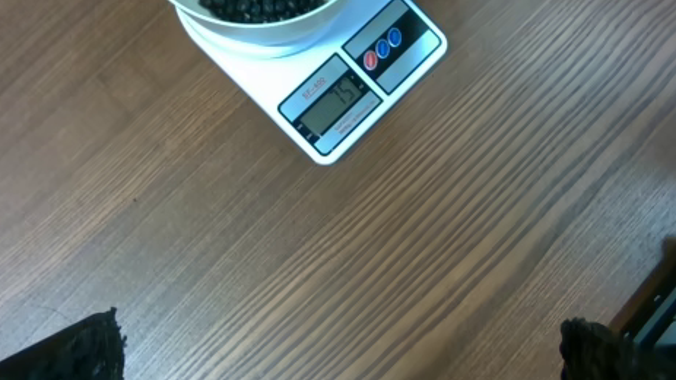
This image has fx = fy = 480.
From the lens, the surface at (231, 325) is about 15 inches away.
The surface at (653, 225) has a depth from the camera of 15 inches.
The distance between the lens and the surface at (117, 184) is 15 inches.
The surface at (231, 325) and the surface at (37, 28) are 12 inches apart.
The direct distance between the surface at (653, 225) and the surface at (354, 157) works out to 10 inches.
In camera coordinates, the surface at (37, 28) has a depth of 16 inches.
